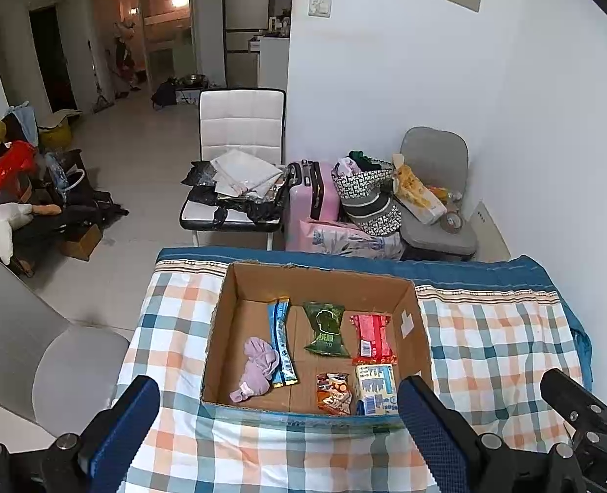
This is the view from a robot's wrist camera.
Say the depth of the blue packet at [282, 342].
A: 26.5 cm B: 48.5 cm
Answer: B
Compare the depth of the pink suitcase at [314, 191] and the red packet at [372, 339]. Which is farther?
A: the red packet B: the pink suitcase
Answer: B
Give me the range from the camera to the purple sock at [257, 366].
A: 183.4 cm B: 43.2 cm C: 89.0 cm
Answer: B
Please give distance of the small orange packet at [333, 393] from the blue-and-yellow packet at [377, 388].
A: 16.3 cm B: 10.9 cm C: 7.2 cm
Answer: C
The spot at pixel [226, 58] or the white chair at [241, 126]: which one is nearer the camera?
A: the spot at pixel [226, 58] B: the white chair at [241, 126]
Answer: B
